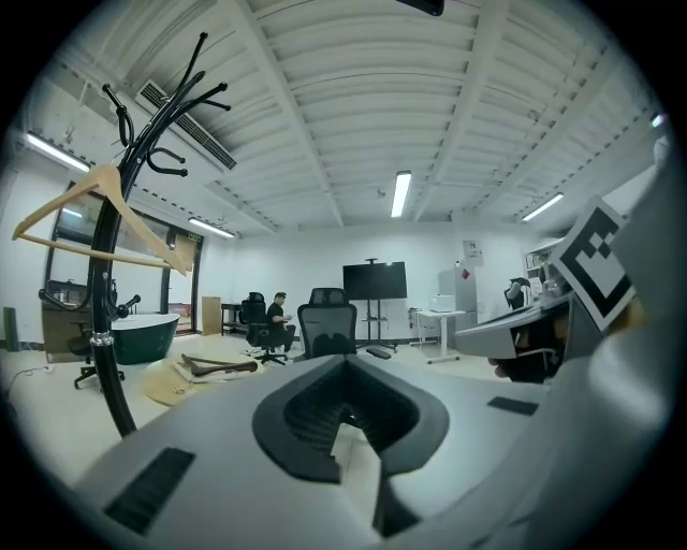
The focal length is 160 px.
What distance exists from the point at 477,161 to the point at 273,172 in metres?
4.36

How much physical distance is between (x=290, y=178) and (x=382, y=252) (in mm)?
3451

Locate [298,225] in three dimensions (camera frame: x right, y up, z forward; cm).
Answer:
(-175.8, 165.6, 588.7)

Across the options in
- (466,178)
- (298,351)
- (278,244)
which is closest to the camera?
(466,178)

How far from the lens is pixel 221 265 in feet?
19.23

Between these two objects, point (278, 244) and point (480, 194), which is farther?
point (278, 244)

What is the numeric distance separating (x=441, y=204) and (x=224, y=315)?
8.54 m

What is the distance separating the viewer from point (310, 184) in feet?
12.01

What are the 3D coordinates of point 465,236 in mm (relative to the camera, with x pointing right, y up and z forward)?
(3750, 1017, 4434)

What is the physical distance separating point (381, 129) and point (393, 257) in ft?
12.00

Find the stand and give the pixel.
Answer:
(104,279)

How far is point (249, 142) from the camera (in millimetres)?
2233

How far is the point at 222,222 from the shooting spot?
504.3 centimetres

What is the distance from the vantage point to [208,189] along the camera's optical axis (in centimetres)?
297.8

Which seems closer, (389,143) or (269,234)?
(389,143)

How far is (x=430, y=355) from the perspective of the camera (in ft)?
11.68

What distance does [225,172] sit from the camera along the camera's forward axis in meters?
2.35

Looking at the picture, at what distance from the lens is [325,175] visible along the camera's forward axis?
3235mm
